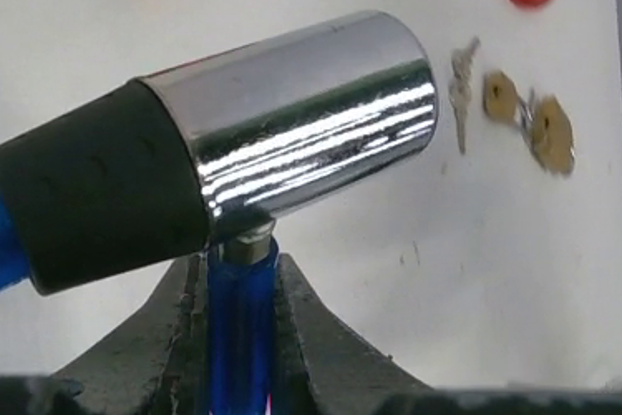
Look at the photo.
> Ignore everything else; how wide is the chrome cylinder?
~2.2 centimetres.
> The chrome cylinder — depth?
~8.1 centimetres.
